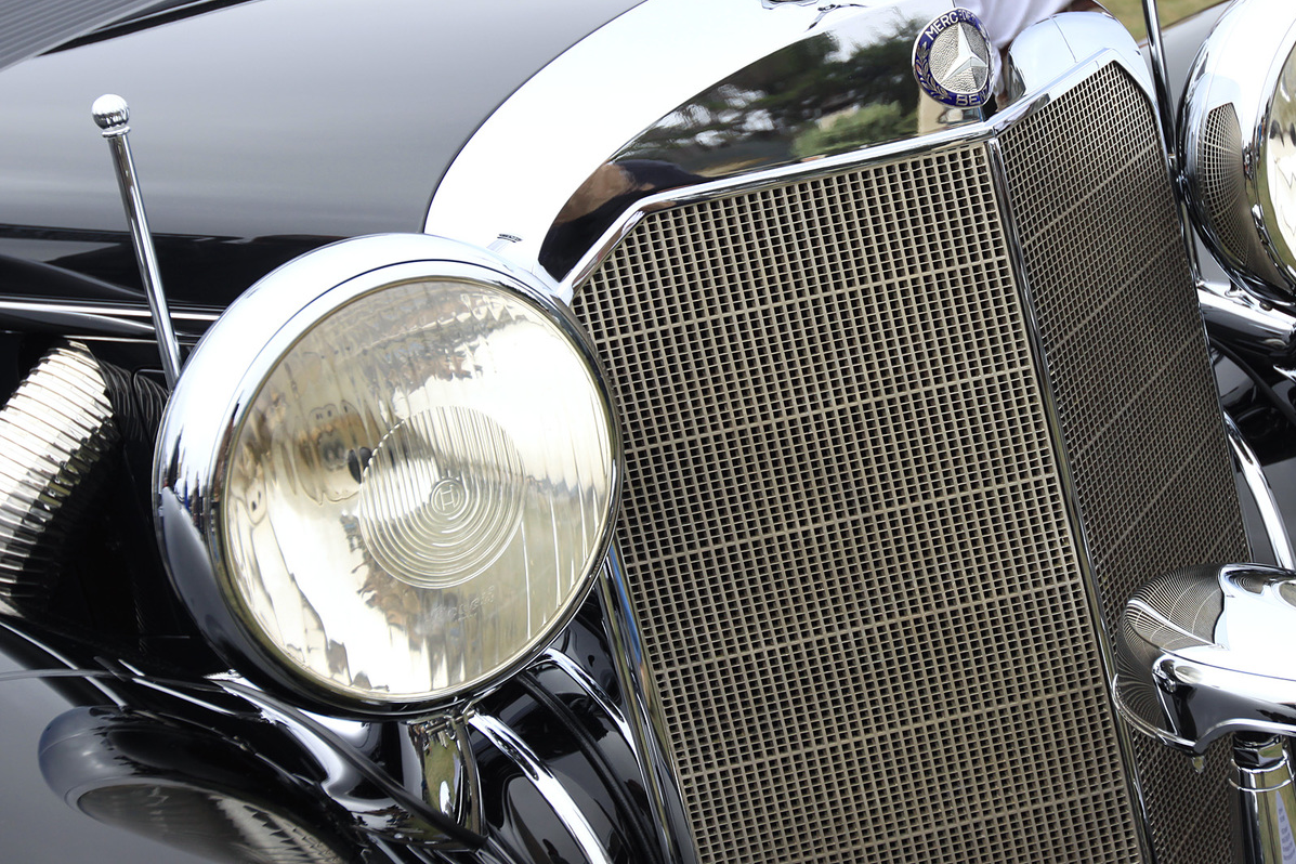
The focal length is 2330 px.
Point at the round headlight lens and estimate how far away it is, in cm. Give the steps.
Location: (403, 484)
Opposite edges: (279, 673), (529, 291)
Size in the image = sqrt((529 - 279)**2 + (673 - 291)**2) = 457 px
True size ~ 26.2 cm
Depth = focal length * true size / size in the image = 2330 * 26.2 / 457 = 133.6 cm
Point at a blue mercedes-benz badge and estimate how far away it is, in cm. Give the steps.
Location: (955, 60)
Opposite edges: (948, 10), (961, 108)
Size in the image = sqrt((961 - 948)**2 + (108 - 10)**2) = 99 px
True size ~ 6.2 cm
Depth = focal length * true size / size in the image = 2330 * 6.2 / 99 = 145.9 cm
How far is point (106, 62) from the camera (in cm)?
157.6
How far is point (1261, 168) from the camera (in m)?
1.536
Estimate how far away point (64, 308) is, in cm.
152.3
